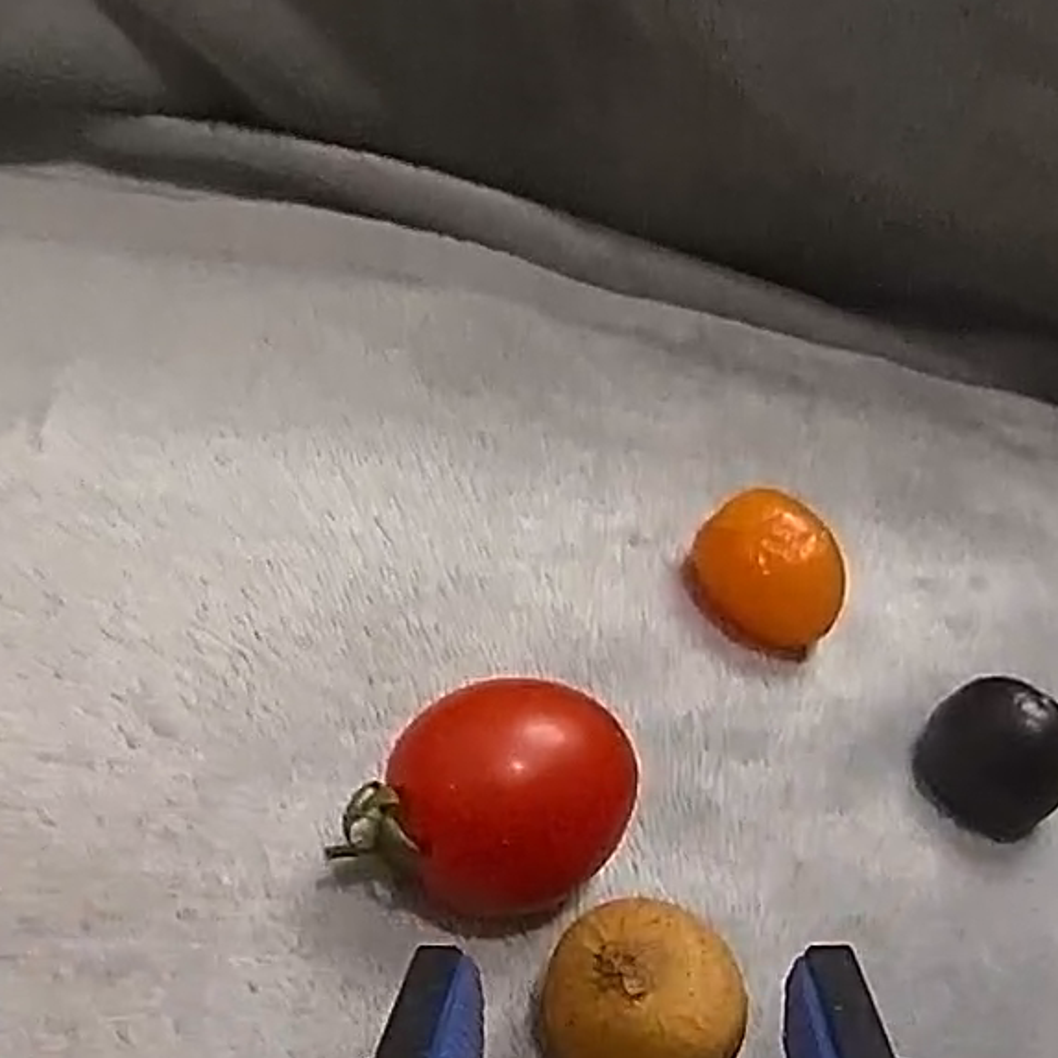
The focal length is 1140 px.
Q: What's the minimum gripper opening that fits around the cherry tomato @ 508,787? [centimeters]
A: 3.1 cm.
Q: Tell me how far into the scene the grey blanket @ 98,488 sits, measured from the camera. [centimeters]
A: 17.1 cm.
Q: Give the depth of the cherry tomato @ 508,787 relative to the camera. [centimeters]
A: 13.9 cm.
